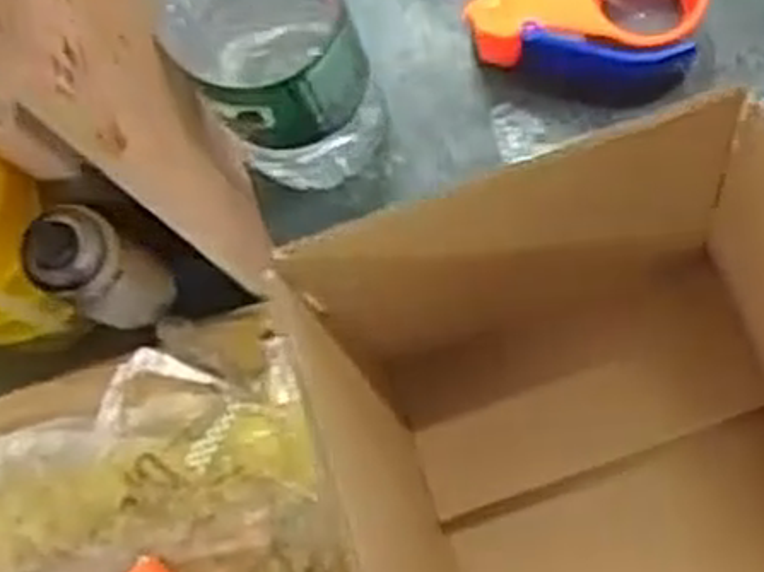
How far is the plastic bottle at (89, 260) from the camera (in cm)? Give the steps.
Endpoints: (30, 224), (169, 314)
True size ≈ 9.7 cm
Size in pixels = √((169 − 30)² + (314 − 224)²) = 166 px
Focal length ≈ 1250 px
Depth = focal length × true size ÷ size in pixels = 1250 × 9.7 ÷ 166 = 73.0 cm
